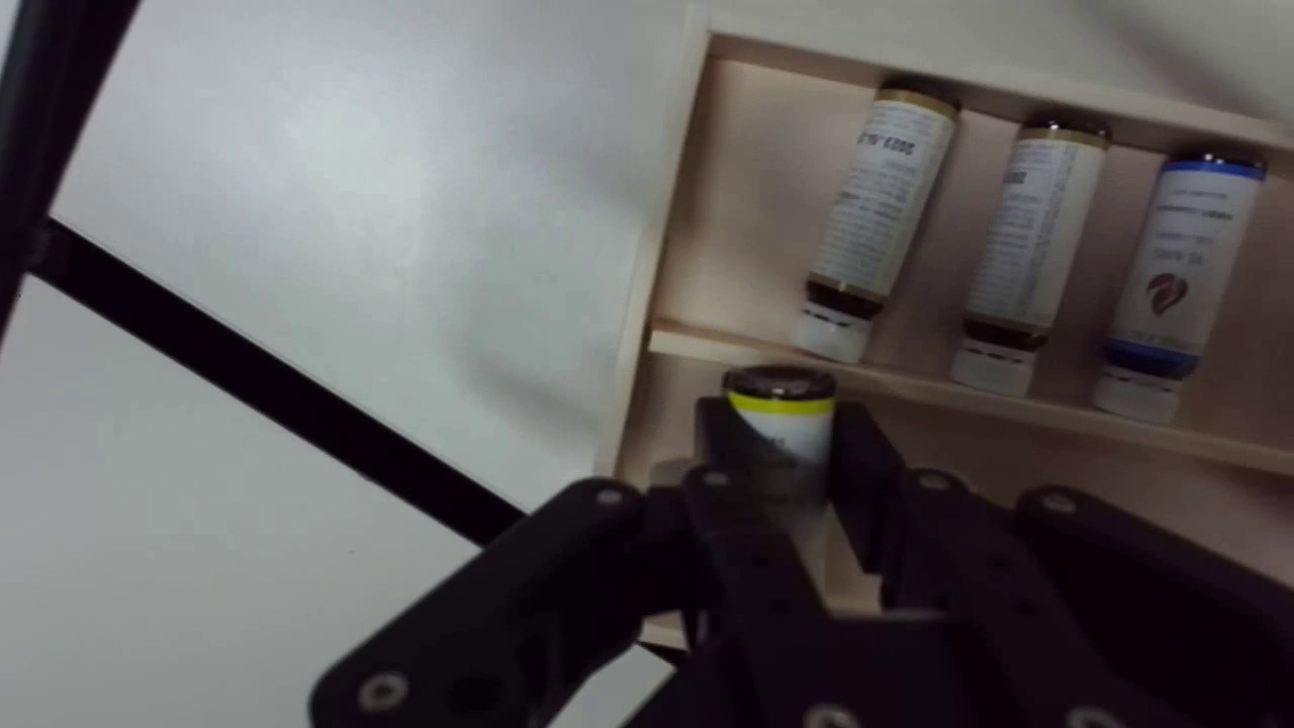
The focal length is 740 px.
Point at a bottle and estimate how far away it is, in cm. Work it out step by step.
Pixel: (1057, 155)
Edges: (986, 389), (1070, 118)
Span in pixels = √((1070 − 986)² + (389 − 118)²) = 284 px
True span ≈ 7.8 cm
Depth = focal length × true span / span in pixels = 740 × 7.8 / 284 = 20.3 cm
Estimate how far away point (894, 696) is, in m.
0.083
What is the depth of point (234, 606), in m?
0.251
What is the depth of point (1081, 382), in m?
0.231
